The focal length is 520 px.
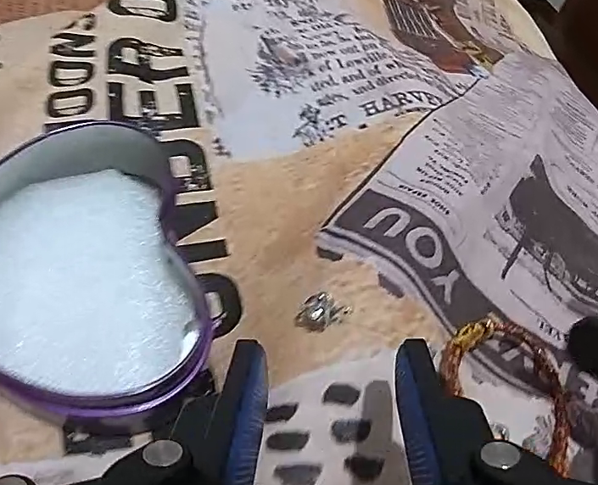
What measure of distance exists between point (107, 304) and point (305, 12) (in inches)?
8.94

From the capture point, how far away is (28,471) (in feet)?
0.449

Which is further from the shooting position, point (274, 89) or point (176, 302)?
point (274, 89)

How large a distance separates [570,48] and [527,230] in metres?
2.101

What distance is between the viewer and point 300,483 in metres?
0.125

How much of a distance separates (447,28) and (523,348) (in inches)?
13.80

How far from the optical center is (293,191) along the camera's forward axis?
8.42 inches

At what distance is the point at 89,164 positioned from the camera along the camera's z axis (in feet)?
0.583

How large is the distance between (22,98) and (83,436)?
0.145 m

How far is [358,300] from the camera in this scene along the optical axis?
6.41 inches

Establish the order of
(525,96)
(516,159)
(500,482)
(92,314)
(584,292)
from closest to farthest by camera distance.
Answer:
(500,482), (92,314), (584,292), (516,159), (525,96)

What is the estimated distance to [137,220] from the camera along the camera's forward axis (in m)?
0.169

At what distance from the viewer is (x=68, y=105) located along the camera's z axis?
21.0 centimetres

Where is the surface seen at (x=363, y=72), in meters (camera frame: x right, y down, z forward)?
(0.033, -0.088, 0.257)

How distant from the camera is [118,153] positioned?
0.177 metres

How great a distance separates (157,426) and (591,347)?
13.6 centimetres

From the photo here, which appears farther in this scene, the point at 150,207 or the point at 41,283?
the point at 150,207

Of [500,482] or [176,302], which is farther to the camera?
[176,302]

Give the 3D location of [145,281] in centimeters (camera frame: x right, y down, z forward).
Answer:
(-4.8, 1.2, 15.7)

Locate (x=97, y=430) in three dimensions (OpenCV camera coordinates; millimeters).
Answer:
(-66, 60, 152)

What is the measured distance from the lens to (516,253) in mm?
208

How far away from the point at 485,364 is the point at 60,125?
0.193 m

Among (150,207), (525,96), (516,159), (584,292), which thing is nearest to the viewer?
(150,207)
